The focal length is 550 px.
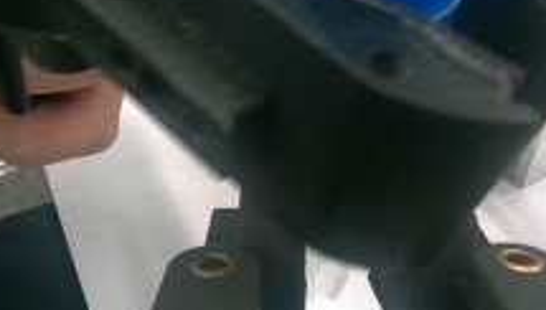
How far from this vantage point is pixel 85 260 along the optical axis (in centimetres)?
22.4

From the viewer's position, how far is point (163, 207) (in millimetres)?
236

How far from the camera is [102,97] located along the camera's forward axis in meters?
0.14

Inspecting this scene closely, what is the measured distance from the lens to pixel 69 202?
24.7cm

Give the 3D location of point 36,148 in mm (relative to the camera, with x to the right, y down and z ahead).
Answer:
(-54, -1, 128)

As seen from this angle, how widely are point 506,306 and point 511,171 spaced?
0.15 meters

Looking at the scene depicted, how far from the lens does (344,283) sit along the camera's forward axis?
19.3 cm

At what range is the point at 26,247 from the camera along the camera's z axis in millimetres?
283

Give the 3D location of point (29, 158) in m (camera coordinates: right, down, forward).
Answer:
(-0.056, 0.001, 0.129)

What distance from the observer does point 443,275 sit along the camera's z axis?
88 millimetres

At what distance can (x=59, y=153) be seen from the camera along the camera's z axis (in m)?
0.13

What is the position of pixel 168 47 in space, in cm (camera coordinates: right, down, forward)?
(-1.0, -1.0, 5.5)

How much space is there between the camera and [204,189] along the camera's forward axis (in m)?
0.24
